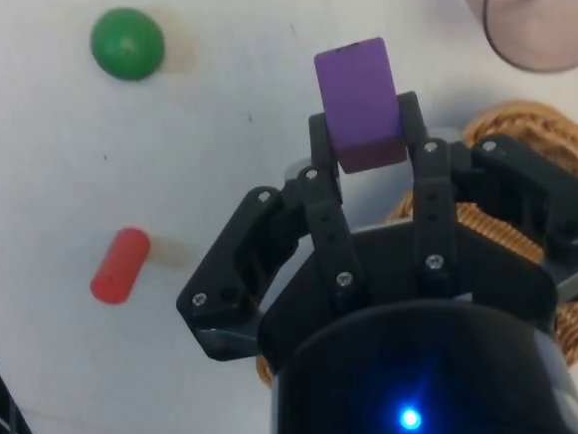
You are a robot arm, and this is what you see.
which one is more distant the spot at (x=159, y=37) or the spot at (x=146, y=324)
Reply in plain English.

The farther one is the spot at (x=146, y=324).

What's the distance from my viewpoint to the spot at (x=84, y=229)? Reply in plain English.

19.3 inches, roughly.

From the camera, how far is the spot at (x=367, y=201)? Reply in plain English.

Close to 18.1 inches.

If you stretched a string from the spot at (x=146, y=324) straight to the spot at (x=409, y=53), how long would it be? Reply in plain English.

It comes to 12.9 inches.

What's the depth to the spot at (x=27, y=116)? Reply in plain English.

Close to 17.1 inches.

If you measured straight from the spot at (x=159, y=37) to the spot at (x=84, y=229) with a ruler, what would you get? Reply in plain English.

Estimated: 7.3 inches.

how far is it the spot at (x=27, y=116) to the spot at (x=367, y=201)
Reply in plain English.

About 10.0 inches apart.

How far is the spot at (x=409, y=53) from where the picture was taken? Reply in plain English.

Roughly 15.5 inches from the viewpoint.

